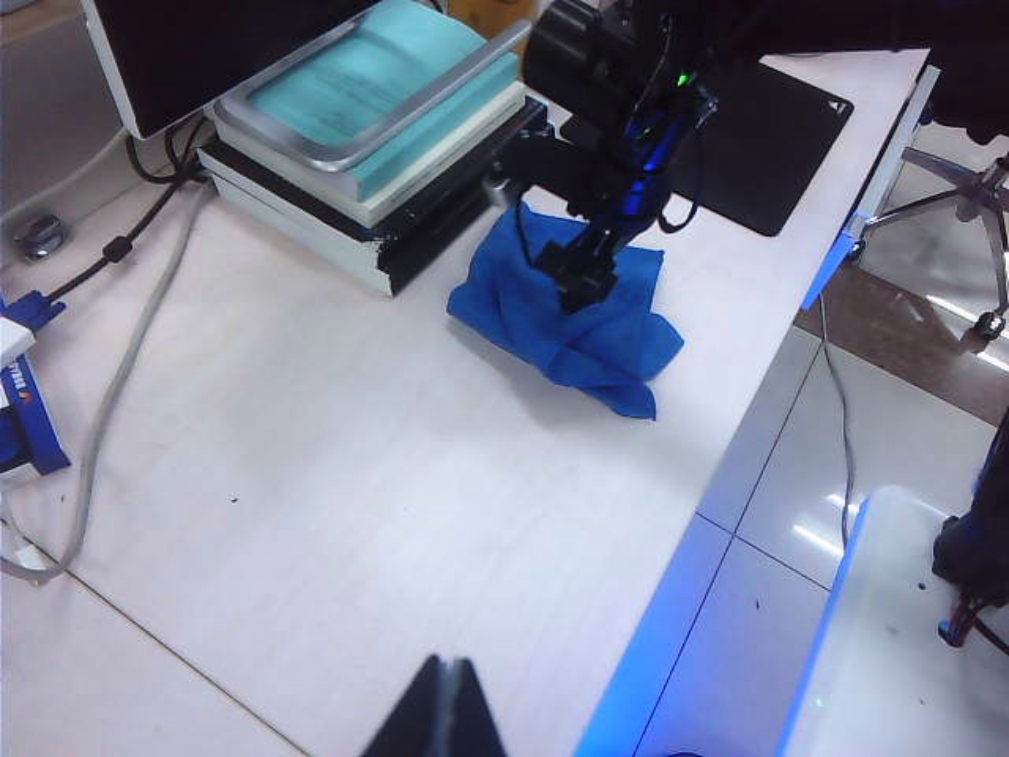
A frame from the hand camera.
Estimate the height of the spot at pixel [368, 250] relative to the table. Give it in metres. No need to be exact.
approximately 0.05 m
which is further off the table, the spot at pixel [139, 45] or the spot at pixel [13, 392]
the spot at pixel [139, 45]
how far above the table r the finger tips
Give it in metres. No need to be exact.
approximately 0.40 m
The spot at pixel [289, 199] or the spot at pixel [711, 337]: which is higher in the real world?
the spot at pixel [289, 199]
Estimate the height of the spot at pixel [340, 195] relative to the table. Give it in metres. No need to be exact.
approximately 0.07 m
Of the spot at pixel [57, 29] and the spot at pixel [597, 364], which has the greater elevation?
the spot at pixel [57, 29]
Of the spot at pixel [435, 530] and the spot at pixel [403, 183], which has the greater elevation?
the spot at pixel [403, 183]
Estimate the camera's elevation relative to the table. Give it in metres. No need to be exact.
approximately 0.50 m
